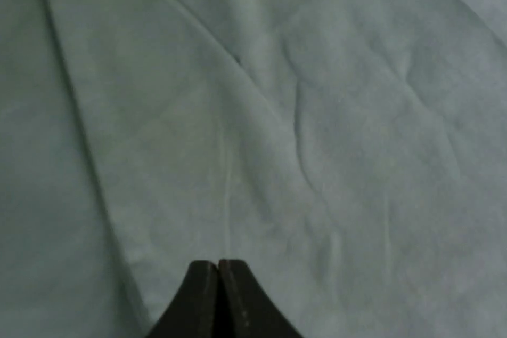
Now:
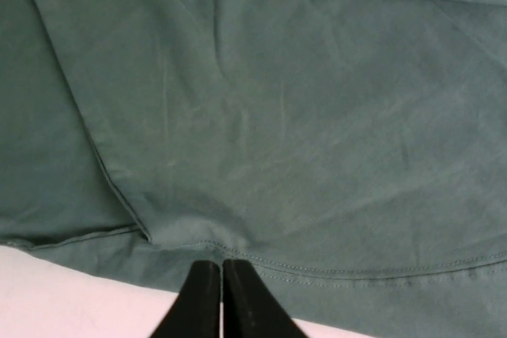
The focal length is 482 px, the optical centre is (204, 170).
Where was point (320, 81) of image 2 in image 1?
[436, 202]
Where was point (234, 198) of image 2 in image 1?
out of view
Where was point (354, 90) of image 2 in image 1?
[481, 217]
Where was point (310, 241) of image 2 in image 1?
out of view
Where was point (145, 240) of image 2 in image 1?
out of view
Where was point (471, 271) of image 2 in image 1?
out of view
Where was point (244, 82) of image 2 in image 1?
[334, 197]
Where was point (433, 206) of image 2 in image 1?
out of view
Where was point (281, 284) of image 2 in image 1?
out of view
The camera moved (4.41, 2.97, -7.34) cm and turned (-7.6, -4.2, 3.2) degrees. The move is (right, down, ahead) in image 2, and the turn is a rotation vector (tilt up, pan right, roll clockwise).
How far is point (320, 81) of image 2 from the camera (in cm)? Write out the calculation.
In image 1: (436, 202)
Lens distortion: small
Corrected for the turn = (436, 202) rotated by (7.6, 4.2, -3.2) degrees = (481, 123)
Disparity in x = 481 - 320 = 161 px
Pixels from centre = 481 - 204 = 277 px
Depth = (focal length · move right - pixels from centre · move ahead) / disparity = (482 · 4.41 - 277 · (-7.34)) / 161 = (2125.62 - (-2033.18)) / 161 = 4158.8 / 161 = 25.8 cm
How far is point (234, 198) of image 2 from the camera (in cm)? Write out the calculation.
In image 1: out of view, so can't triangulate
Depth ≈ 25.6 cm
